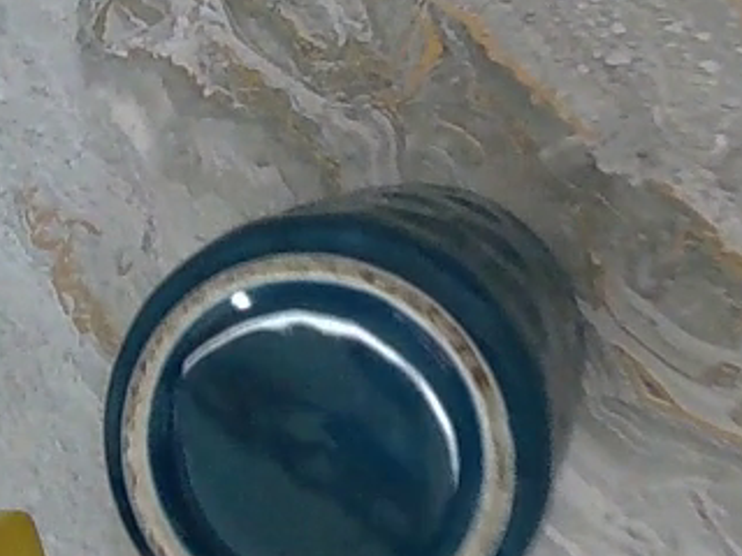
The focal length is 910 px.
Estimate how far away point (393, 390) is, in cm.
15.3
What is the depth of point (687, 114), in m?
0.227
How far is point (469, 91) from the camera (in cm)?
23.5
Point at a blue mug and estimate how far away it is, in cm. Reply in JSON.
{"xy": [344, 392], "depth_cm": 15.5}
